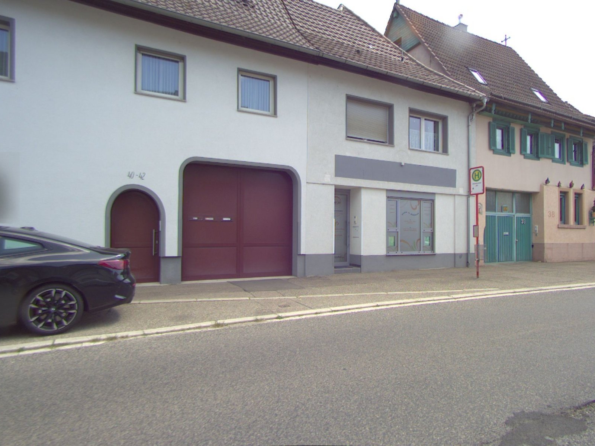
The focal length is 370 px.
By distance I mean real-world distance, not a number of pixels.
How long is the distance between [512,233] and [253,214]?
1167 cm

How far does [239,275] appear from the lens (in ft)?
32.9

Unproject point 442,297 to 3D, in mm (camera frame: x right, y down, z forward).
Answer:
(3036, 1500, 7535)

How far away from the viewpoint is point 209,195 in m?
9.75

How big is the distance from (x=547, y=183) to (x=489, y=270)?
23.6 feet

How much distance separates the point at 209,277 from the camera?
31.6 feet

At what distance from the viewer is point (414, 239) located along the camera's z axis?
1246 centimetres

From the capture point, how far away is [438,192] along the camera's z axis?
12.9 meters

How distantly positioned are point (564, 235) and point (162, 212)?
17.0 metres

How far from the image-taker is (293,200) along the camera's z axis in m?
10.4

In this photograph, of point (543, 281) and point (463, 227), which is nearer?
point (543, 281)

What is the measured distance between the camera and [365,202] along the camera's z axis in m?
11.5

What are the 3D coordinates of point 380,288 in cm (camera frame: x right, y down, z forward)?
(190, 145, 834)

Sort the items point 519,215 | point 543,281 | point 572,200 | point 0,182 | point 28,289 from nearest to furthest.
point 28,289 < point 0,182 < point 543,281 < point 519,215 < point 572,200

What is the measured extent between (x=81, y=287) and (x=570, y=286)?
1046 cm

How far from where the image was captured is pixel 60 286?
199 inches

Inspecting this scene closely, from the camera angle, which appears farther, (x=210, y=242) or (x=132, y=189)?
(x=210, y=242)

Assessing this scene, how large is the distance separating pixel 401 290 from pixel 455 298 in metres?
1.15

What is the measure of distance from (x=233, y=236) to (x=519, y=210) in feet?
41.6

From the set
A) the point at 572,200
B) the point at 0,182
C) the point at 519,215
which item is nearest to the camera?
the point at 0,182

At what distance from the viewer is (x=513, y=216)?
15.4 meters

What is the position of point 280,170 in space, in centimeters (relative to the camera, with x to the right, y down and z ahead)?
(-48, -144, 1059)

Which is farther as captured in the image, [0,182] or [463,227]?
[463,227]
